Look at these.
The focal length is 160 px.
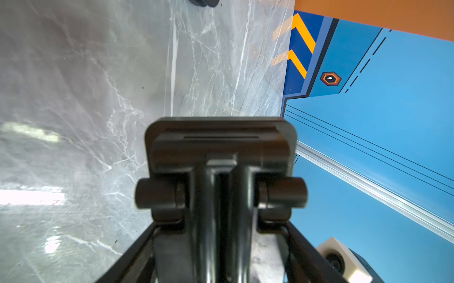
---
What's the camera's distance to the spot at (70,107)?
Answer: From the viewpoint of this photo, the spot at (70,107) is 99 millimetres away.
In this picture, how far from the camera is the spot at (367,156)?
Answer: The z-distance from the camera to the spot at (367,156) is 539 millimetres.
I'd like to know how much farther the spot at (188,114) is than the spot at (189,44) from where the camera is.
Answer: Depth-wise, the spot at (188,114) exceeds the spot at (189,44) by 45 millimetres.
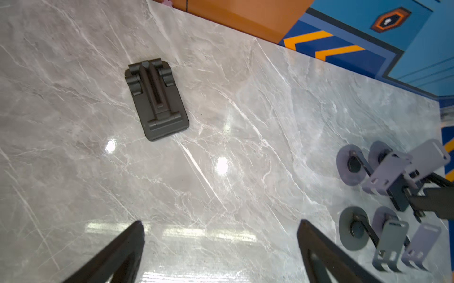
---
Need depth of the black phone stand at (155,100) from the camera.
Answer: Relative to the camera, the black phone stand at (155,100) sits at a depth of 234 millimetres.
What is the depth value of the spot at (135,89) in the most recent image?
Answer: From the lens, the spot at (135,89) in the most recent image is about 241 millimetres away.
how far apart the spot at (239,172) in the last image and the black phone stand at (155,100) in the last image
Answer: Measured in 3D, the distance from the spot at (239,172) in the last image to the black phone stand at (155,100) in the last image is 175 millimetres.
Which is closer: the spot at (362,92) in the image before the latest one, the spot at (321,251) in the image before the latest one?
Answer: Comparing the spot at (362,92) in the image before the latest one with the spot at (321,251) in the image before the latest one, the nearer to the camera is the spot at (321,251) in the image before the latest one.
